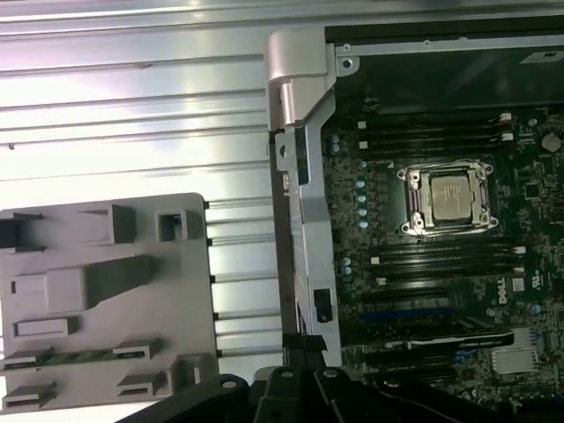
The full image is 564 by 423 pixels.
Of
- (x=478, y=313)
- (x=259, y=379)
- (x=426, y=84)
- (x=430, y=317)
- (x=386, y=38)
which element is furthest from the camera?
(x=478, y=313)

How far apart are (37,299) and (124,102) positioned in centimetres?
22.6

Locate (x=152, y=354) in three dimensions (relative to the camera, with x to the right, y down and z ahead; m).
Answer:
(-0.127, 0.138, 0.346)

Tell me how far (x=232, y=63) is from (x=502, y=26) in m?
0.257

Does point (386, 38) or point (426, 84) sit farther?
point (426, 84)

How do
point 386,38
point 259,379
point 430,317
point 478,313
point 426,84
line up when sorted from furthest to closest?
1. point 478,313
2. point 430,317
3. point 426,84
4. point 386,38
5. point 259,379

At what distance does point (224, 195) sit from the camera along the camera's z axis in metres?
0.375

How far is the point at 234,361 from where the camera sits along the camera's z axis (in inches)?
14.54

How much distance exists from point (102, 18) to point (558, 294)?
0.571 meters

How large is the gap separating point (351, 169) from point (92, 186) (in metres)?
0.275

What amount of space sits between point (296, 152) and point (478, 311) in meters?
0.274

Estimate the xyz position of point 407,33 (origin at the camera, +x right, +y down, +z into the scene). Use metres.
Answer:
(0.078, -0.112, 0.213)

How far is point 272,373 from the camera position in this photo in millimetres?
117

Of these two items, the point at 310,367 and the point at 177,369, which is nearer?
the point at 310,367

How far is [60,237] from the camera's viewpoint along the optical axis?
0.362 metres

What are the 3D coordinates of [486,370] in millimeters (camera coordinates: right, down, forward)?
(211, 158, 355)

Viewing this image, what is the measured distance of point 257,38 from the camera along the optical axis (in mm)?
381

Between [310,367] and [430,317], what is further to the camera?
[430,317]

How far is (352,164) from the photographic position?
14.19 inches

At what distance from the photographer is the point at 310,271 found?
20.6 cm

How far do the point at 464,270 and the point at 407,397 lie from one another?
0.292 meters

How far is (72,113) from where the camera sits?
375mm

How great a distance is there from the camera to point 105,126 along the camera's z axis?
375 millimetres
